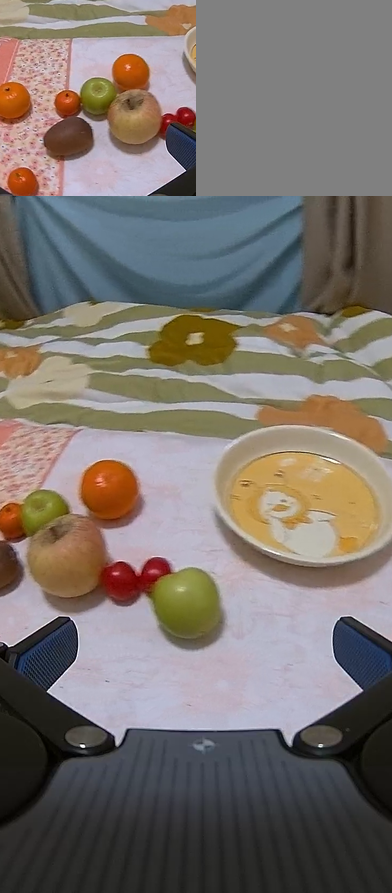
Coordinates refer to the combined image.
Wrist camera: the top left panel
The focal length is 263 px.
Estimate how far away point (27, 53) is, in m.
0.514
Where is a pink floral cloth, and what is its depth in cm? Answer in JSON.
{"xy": [121, 167], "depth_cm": 32.4}
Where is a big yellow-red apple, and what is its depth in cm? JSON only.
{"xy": [134, 116], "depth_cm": 31.5}
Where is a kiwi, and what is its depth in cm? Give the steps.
Pixel: (69, 136)
Opposite edges: (47, 149), (91, 128)
Size in pixels = √((91 − 47)² + (149 − 128)²) = 49 px
Real size ≈ 6.4 cm
Depth = focal length × real size ÷ size in pixels = 263 × 6.4 ÷ 49 = 34.4 cm
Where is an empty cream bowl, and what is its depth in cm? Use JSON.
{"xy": [195, 37], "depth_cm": 49.0}
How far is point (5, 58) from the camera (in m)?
0.505
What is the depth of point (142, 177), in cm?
31.0
